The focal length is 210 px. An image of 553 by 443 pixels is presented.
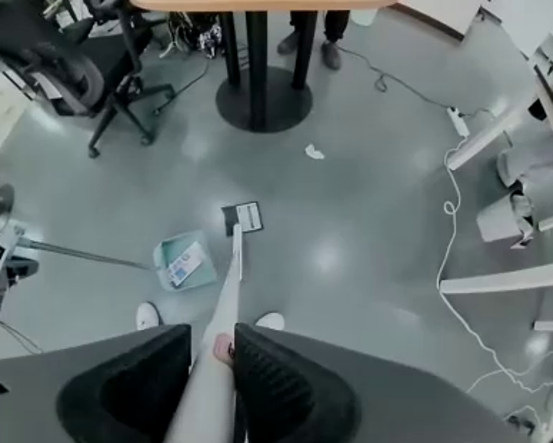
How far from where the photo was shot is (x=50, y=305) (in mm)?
758

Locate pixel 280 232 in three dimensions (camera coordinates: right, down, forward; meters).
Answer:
(0.021, 0.051, 1.039)

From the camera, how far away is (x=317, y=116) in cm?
125.5

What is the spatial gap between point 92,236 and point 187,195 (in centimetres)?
61.3

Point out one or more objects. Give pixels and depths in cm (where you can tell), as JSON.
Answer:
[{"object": "white broom handle", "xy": [203, 400]}, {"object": "scrap", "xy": [315, 152], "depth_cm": 118.0}]

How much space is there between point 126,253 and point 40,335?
815mm

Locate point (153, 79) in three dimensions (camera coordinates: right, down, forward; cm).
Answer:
(-85.2, -108.9, 125.9)

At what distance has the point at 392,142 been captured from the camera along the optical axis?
126.1 cm

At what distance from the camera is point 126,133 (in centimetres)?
110.9

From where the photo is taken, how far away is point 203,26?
1.201m

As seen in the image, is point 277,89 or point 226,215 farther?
point 277,89

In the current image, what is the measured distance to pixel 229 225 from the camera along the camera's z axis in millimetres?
1019

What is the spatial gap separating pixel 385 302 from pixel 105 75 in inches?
64.76

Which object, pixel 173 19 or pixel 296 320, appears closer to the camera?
pixel 296 320

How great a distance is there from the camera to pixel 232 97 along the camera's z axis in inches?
48.78

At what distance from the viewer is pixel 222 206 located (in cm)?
104.0

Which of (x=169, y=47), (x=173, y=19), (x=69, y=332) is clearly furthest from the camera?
(x=169, y=47)

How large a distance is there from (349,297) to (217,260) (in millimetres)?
630
